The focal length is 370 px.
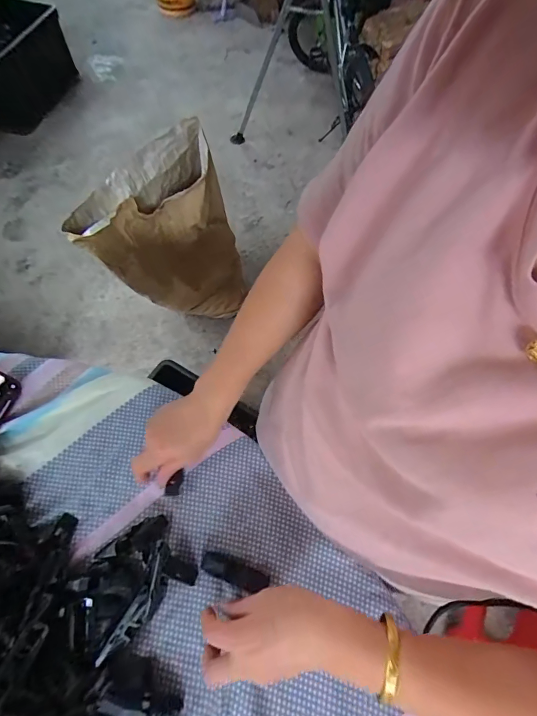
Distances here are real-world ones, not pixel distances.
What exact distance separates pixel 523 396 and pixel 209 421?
30.2 cm

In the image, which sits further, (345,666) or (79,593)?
(79,593)

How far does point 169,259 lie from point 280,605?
43.30 inches

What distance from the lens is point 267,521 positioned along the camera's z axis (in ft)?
1.427

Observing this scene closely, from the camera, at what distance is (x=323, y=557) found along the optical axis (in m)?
0.417

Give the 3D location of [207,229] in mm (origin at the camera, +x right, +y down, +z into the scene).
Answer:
(-207, -432, 1262)

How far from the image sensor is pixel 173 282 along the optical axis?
1.293m

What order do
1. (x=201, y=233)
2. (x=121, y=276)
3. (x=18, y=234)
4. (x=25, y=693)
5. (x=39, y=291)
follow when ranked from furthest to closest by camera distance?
(x=18, y=234)
(x=39, y=291)
(x=201, y=233)
(x=121, y=276)
(x=25, y=693)

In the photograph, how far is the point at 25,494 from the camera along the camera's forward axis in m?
0.424

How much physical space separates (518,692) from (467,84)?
369mm

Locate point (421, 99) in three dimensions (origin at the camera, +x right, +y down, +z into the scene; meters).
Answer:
(0.078, -0.132, 0.191)

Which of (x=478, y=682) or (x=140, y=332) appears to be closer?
(x=478, y=682)

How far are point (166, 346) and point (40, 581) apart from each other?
1159 mm

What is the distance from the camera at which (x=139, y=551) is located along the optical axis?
0.397 metres

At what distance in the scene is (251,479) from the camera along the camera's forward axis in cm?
45.8

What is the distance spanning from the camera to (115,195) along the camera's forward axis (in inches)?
40.07

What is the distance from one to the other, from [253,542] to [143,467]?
0.150 metres

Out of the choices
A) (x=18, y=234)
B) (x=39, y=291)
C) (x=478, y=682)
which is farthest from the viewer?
(x=18, y=234)

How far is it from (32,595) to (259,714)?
244 mm

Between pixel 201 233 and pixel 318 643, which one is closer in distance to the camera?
pixel 318 643

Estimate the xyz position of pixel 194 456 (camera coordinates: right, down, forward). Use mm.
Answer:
(-81, 108, 413)

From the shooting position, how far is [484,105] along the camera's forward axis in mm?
176

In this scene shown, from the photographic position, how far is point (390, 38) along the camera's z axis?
2.163 metres
